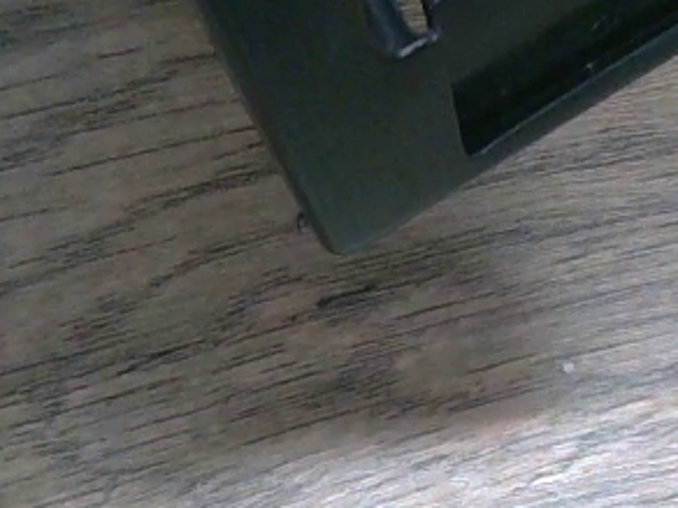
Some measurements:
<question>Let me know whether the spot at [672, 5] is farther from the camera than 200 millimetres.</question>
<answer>No.</answer>
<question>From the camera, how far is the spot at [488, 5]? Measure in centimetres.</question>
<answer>7.4 centimetres.</answer>
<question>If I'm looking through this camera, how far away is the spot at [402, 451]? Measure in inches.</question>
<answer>Roughly 4.8 inches from the viewpoint.</answer>
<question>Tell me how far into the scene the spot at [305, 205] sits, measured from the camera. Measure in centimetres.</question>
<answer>Roughly 7.9 centimetres from the viewpoint.</answer>
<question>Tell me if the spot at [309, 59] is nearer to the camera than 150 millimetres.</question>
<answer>Yes.</answer>
